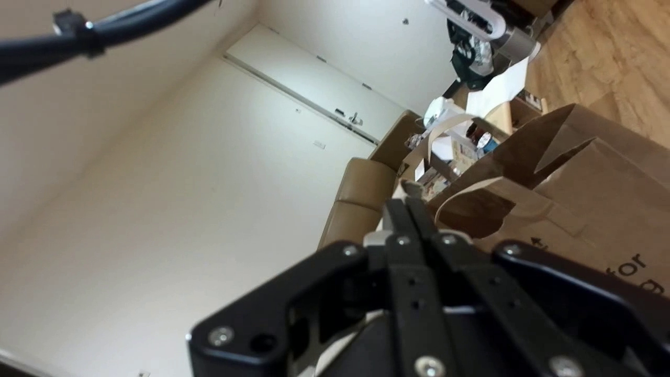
How far from the camera would you say the bag @ <591, 209> is? (in metres) Answer: 0.50
depth of the point at <421, 237>
(in metres) Answer: 0.14
Report the depth value at the point at <20, 288>. (in metres) Answer: 3.13
